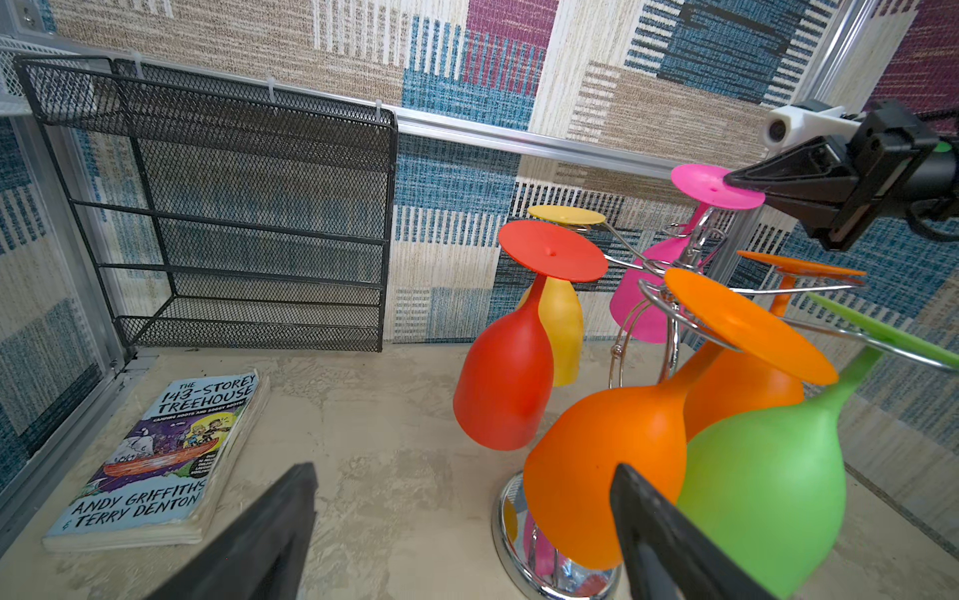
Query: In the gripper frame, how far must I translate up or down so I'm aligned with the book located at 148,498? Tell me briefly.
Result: 22.8 centimetres down relative to the gripper axis.
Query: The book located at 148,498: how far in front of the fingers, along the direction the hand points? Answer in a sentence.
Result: I'd say 14.3 centimetres.
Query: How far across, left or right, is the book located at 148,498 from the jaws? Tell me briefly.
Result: For the book located at 148,498: 30.7 centimetres left.
